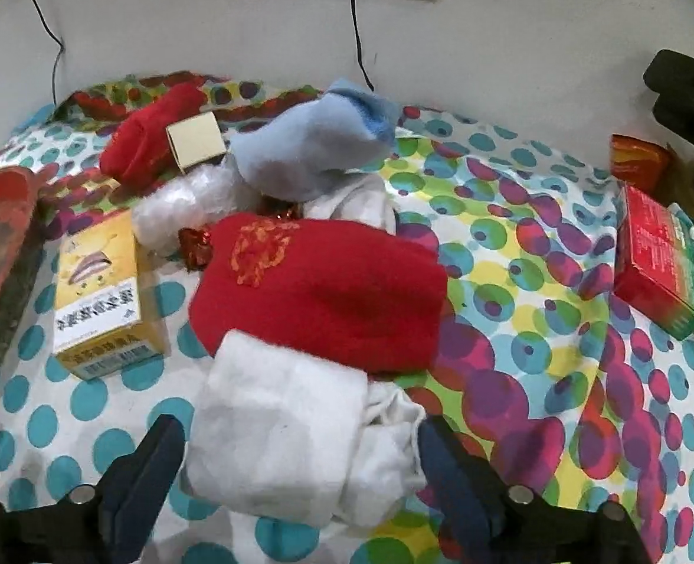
Let me know the depth of the spot at (429,520). Give it in millimeters. Answer in JSON.

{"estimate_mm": 118}

Which is closer to the camera if you compare the folded white sock located at (278,431) and the spot at (173,353)? Answer in JSON.

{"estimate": "folded white sock located at (278,431)"}

Along the viewing direction, how far away is the spot at (464,476)? Give it in millimeters. Answer in JSON.

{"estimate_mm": 75}

Range to the spot at (100,106)? Give it in millimeters. Answer in JSON.

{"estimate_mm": 331}

